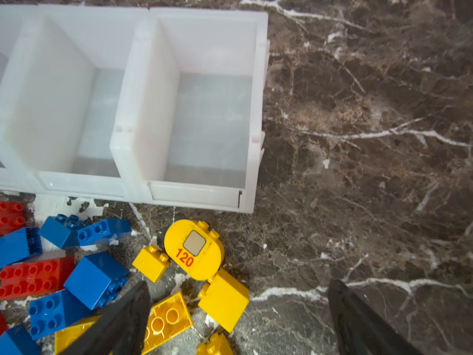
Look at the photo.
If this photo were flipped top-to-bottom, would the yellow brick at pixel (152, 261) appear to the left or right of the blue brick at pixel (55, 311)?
right

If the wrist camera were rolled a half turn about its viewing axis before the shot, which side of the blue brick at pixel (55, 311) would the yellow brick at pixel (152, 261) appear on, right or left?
left

